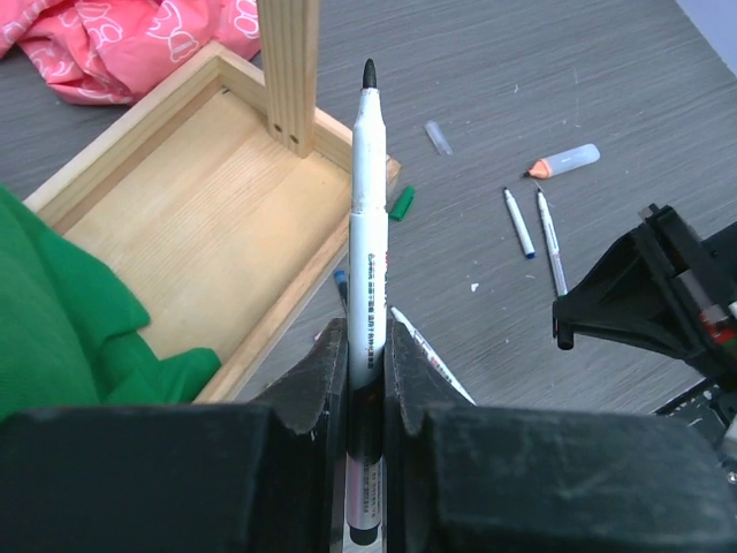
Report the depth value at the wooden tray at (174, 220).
approximately 43.6 centimeters

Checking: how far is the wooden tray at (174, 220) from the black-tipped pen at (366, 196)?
approximately 37.8 centimeters

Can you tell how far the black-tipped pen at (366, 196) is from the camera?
approximately 10.9 centimeters

